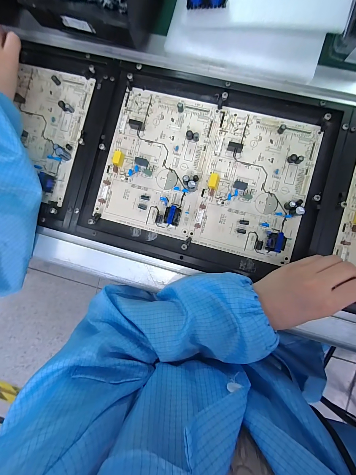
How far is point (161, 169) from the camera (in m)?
0.32
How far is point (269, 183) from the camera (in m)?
0.30
